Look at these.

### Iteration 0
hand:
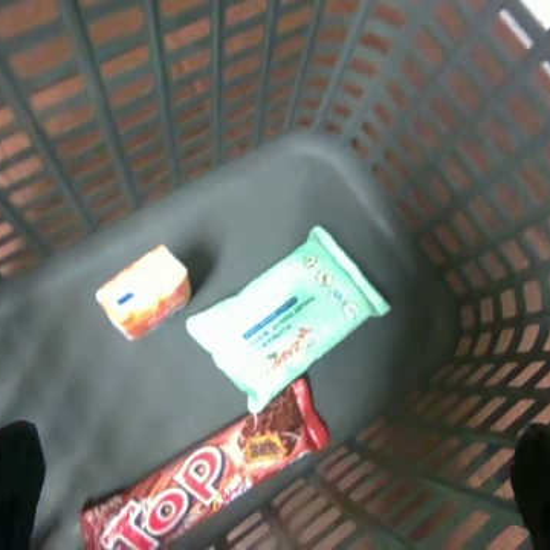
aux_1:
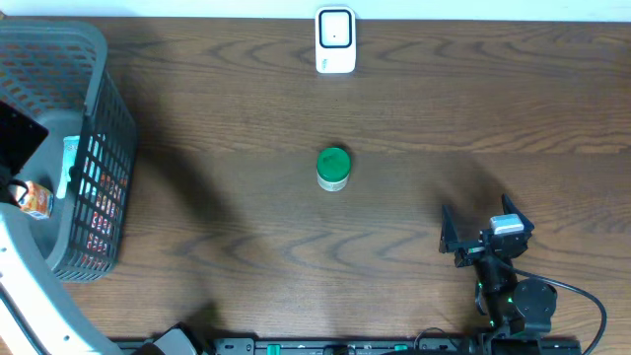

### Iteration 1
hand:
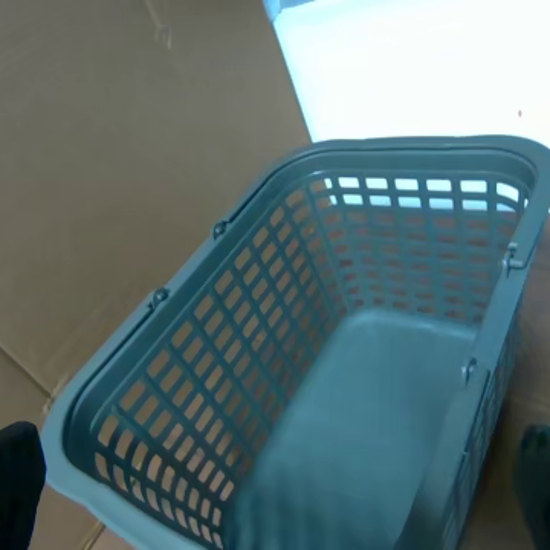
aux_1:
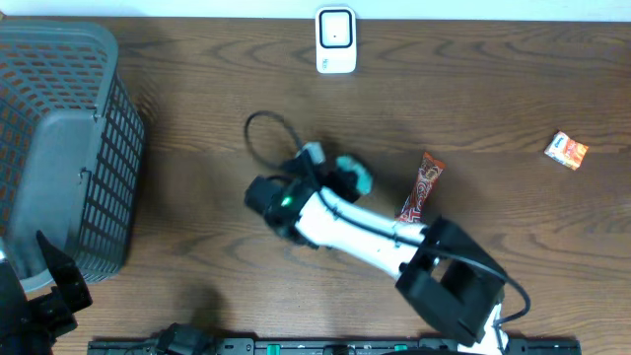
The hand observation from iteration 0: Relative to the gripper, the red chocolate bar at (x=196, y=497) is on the left.
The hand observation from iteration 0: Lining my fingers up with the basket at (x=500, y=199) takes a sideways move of 14.2 cm right.
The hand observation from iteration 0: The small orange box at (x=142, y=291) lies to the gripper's left.
